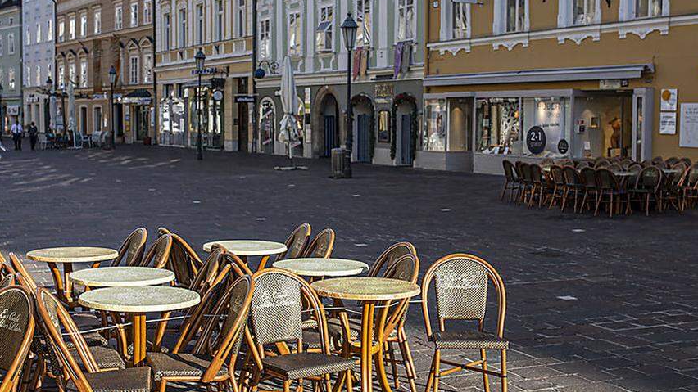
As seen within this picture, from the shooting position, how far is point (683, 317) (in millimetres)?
8968

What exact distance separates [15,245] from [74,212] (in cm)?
481

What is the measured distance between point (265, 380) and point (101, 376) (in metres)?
1.41

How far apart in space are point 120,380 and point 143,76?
183ft

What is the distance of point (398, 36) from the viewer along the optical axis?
34740mm

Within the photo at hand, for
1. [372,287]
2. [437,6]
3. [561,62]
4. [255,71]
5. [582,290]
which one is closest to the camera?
[372,287]

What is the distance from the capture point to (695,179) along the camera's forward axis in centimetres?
1880

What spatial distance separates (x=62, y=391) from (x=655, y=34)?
2215 cm

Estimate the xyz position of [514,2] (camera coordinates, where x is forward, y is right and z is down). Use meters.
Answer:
(29.50, 4.69, -5.49)

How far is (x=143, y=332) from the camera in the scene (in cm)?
554

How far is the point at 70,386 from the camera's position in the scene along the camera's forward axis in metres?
5.47

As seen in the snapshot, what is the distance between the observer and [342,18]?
1495 inches

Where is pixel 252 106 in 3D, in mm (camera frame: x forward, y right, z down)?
(45672, -4275, -3964)

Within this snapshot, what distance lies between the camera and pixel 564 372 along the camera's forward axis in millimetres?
6968

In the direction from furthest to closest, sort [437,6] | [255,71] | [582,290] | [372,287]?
[255,71]
[437,6]
[582,290]
[372,287]

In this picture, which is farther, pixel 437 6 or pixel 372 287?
pixel 437 6

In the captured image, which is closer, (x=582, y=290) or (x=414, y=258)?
(x=414, y=258)

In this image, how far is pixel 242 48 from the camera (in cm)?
4638

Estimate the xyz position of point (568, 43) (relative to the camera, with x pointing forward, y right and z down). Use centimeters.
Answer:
(2729, 577, -400)

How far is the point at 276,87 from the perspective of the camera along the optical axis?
43.2m

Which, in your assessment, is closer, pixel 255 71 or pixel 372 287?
pixel 372 287

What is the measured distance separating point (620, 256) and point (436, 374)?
772 centimetres

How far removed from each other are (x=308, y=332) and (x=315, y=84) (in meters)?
33.9
